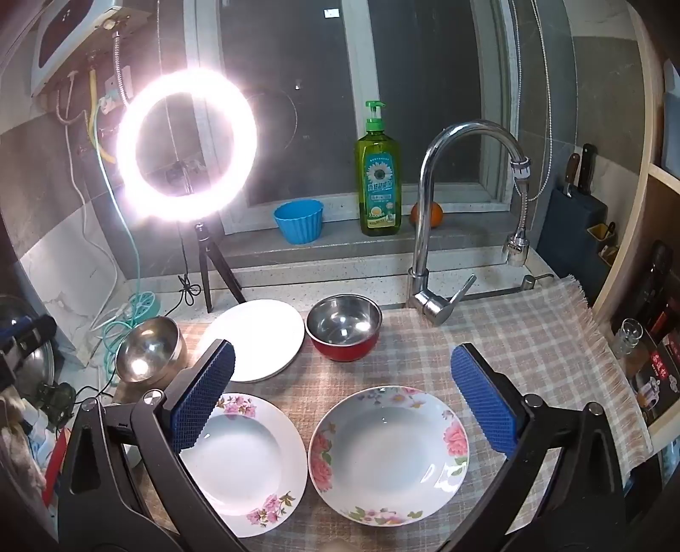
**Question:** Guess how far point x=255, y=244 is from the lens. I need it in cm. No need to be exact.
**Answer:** Around 60 centimeters

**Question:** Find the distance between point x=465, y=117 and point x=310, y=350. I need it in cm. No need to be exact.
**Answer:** Around 64 centimeters

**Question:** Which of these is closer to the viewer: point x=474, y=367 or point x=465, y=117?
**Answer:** Point x=474, y=367

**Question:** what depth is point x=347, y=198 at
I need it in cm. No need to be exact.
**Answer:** Around 63 centimeters

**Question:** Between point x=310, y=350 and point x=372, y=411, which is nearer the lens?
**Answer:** Point x=372, y=411

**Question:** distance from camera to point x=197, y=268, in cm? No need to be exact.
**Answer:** Around 59 centimeters

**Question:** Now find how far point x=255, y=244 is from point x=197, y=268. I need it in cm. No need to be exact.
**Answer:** Around 17 centimeters

